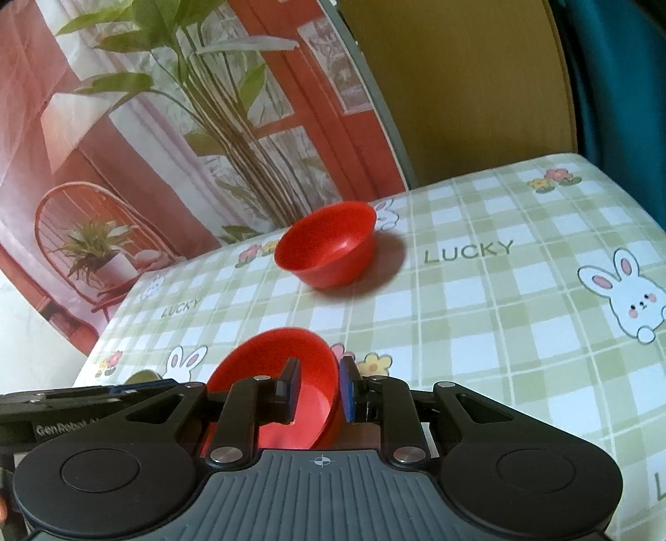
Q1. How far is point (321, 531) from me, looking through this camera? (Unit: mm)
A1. Depth: 38 mm.

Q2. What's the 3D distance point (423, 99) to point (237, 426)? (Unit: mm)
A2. About 458 mm.

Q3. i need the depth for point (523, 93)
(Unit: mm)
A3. Around 303 mm.

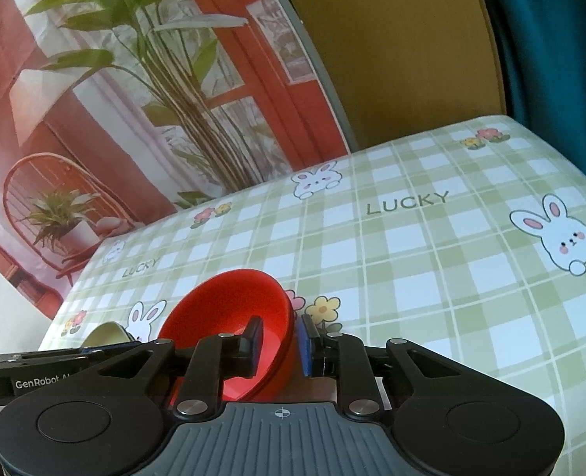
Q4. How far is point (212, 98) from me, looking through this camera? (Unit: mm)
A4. Depth: 434 mm.

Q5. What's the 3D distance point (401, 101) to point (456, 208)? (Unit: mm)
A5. About 255 mm.

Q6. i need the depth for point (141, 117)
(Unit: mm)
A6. Around 455 mm.

